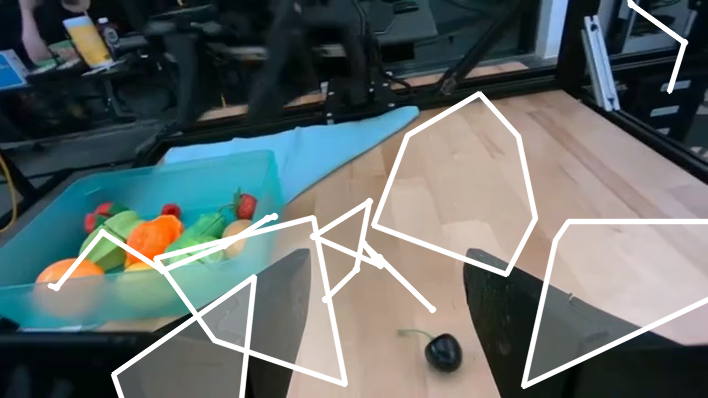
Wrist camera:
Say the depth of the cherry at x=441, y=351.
246mm
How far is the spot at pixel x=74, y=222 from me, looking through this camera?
414mm
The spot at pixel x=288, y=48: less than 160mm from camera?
No
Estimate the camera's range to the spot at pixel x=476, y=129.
534mm
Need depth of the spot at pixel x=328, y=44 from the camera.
278mm
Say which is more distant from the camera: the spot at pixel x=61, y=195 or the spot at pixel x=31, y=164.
The spot at pixel x=31, y=164
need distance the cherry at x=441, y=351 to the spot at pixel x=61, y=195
445mm
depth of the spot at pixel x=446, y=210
394mm
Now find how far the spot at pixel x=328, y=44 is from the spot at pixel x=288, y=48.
33mm
